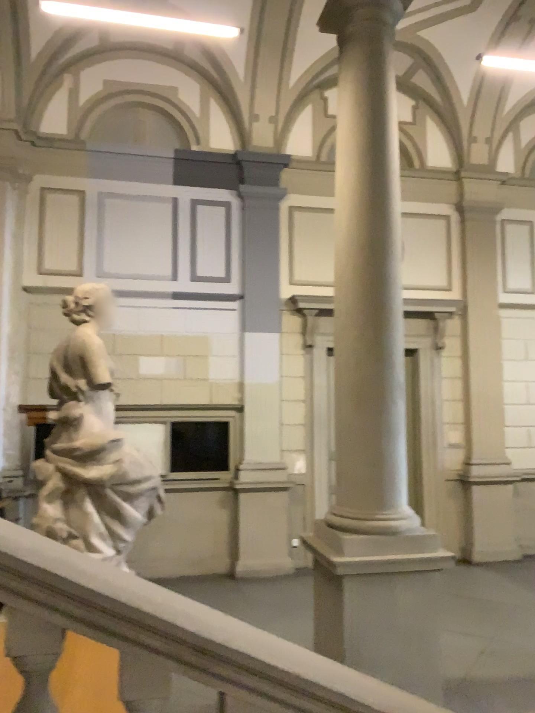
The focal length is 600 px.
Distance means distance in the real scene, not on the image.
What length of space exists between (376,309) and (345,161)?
120 centimetres

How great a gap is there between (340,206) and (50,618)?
3.76 meters

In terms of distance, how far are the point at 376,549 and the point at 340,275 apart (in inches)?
78.2

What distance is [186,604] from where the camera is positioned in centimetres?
165

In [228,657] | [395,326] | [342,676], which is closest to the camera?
[228,657]

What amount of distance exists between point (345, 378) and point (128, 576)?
3.01 meters

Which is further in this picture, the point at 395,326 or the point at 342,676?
the point at 395,326

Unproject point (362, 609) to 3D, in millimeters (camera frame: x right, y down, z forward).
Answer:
(645, 1762, 4117)

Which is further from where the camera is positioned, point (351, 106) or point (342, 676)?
point (351, 106)

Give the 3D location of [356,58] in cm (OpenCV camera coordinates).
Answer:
(68, -229, 462)

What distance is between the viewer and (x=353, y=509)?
4359 millimetres

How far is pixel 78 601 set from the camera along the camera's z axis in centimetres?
146

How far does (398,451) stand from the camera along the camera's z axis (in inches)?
173

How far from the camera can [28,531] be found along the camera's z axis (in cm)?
155

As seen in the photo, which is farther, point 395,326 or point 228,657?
point 395,326

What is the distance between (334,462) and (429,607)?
1.19m

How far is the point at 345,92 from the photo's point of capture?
4688 millimetres

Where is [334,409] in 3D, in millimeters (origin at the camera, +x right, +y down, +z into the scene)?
(492, 412, 4469)

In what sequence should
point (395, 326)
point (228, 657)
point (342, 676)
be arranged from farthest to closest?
point (395, 326) → point (342, 676) → point (228, 657)

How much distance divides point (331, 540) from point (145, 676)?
9.09 ft

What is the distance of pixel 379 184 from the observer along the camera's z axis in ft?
15.0

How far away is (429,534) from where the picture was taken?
4.23 metres

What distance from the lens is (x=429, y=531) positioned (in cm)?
425
